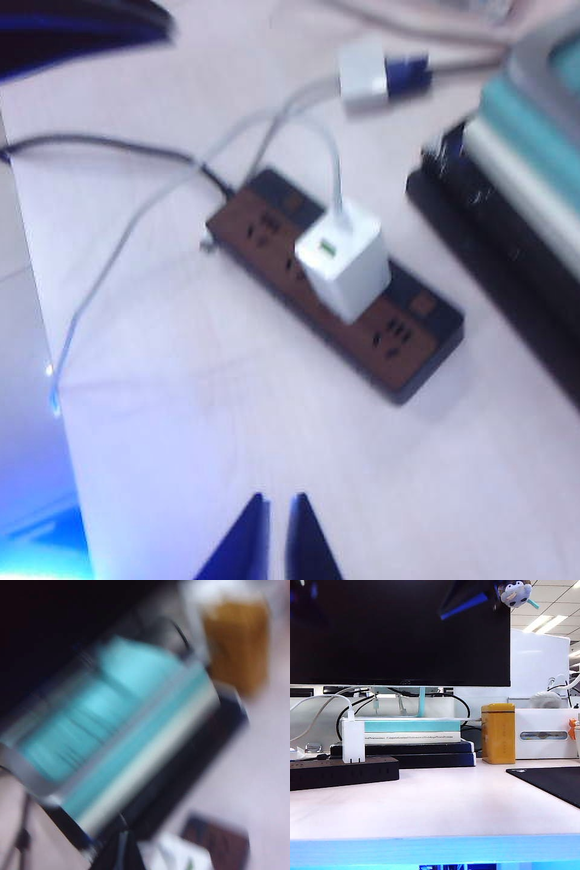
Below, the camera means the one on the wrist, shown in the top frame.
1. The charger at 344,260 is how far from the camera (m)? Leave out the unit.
0.303
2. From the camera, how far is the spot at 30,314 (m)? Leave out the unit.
1.505
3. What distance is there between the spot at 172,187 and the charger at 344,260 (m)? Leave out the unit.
0.234
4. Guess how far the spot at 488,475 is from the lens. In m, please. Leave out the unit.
0.330
